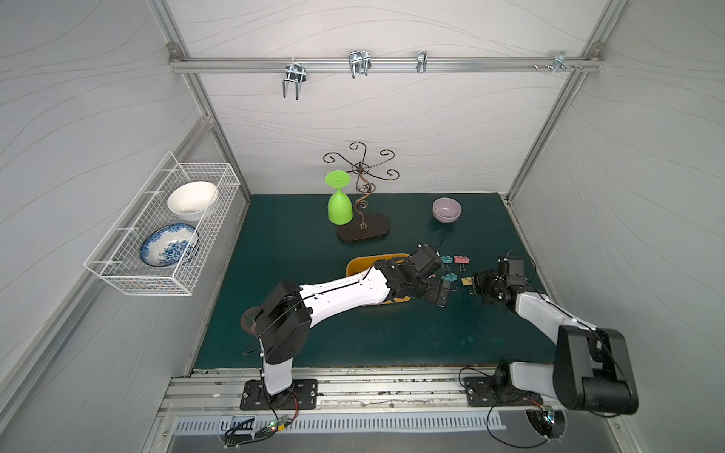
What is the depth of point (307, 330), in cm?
43.7
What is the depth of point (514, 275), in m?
0.72
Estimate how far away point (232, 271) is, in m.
1.00
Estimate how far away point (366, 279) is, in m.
0.55
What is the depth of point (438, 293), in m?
0.71
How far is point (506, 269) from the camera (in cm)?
73.9
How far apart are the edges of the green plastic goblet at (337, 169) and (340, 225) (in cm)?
19.2
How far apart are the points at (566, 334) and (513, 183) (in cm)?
90.4
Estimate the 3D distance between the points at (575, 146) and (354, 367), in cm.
98.8
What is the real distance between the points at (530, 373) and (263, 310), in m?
0.56
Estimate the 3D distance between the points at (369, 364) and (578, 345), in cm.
53.2
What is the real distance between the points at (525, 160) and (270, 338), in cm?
113.0
